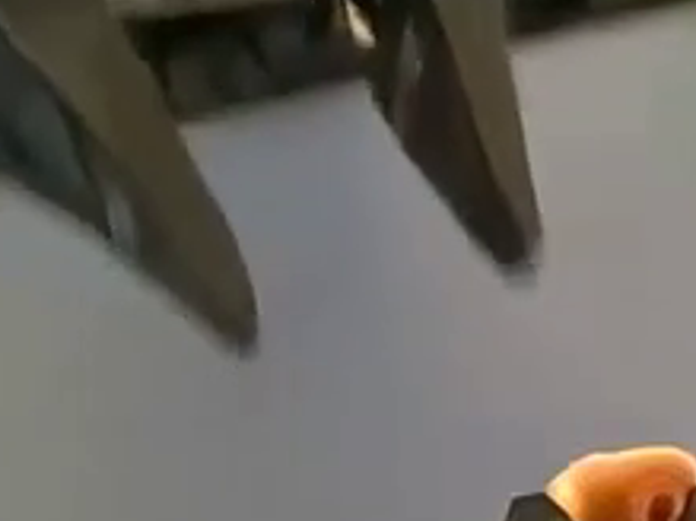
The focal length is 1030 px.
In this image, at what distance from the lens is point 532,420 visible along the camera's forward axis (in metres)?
0.365

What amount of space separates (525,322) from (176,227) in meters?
0.257

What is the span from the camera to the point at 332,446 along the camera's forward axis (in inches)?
15.02

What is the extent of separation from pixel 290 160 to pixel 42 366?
0.149 m

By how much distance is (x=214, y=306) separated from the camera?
160 millimetres

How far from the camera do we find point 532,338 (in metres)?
0.393

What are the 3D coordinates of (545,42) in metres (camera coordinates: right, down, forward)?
(0.101, -0.109, 0.526)

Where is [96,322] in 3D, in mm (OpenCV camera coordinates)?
(-107, 28, 465)

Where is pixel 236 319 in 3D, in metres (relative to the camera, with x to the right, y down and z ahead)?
(-0.016, 0.009, 0.159)

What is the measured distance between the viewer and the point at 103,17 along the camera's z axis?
0.171 meters

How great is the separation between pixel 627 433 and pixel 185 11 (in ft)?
0.717

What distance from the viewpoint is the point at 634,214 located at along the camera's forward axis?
0.424 meters

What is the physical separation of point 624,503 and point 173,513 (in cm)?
30.1

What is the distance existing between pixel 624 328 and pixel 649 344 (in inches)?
0.50

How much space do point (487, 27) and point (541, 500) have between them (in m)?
0.112

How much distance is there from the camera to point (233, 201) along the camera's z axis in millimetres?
500

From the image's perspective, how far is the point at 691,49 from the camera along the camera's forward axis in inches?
19.44

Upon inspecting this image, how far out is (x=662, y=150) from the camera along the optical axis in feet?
1.470
